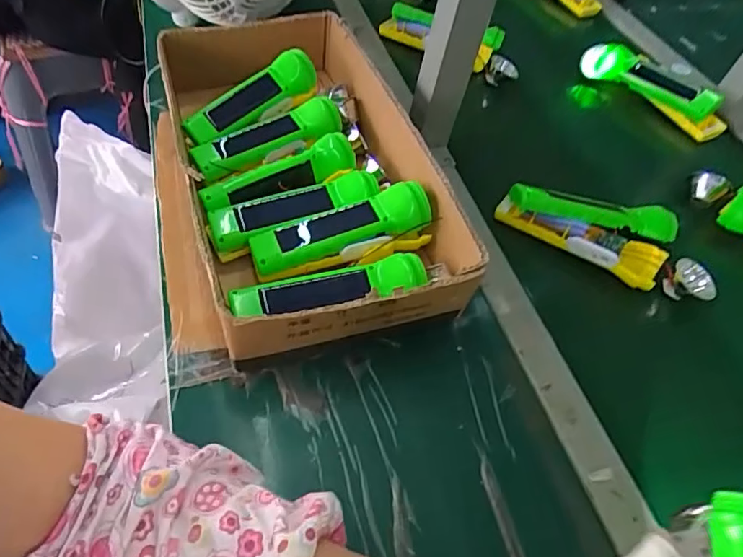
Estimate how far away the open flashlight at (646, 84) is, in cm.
69.2
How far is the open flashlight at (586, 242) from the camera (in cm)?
53.1
